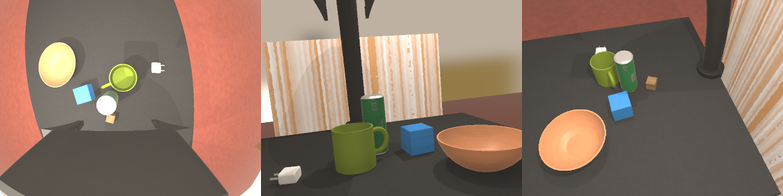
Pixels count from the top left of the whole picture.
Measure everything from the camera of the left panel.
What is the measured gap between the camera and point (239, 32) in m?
1.009

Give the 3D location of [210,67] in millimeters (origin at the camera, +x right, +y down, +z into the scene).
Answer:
(893, -334, 1069)

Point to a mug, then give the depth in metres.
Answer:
[122, 78], 0.417 metres

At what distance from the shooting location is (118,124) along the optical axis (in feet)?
1.477

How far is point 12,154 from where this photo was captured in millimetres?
1131

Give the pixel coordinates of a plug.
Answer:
(156,67)

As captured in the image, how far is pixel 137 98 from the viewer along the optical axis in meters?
0.437

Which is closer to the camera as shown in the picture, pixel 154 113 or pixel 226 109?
pixel 154 113

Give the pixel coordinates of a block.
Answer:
(110, 118)

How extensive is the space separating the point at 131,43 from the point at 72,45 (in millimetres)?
227

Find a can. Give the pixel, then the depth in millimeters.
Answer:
(107,102), 298 millimeters

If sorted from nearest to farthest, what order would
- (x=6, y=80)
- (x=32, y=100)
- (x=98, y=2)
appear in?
1. (x=98, y=2)
2. (x=32, y=100)
3. (x=6, y=80)

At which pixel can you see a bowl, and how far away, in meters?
(57, 65), 0.392 meters

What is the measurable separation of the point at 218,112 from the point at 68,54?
61.75 inches

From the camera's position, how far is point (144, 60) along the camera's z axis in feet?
1.361

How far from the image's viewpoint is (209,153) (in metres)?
1.266

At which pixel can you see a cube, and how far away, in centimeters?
(84,94), 36.8 centimeters

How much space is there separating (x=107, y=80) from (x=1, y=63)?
1.835m

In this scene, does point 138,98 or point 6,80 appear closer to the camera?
point 138,98

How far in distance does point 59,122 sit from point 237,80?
1902mm

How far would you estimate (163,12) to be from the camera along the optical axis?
0.384m

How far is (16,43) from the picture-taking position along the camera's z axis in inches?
34.50

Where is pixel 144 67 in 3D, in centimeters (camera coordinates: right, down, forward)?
(5.1, -11.2, 41.9)
